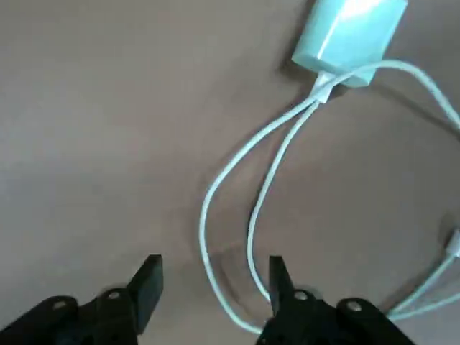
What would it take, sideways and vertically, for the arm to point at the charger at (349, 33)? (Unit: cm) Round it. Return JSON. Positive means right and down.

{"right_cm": 7, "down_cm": -12}

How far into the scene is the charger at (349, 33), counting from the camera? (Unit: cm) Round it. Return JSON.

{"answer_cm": 14}

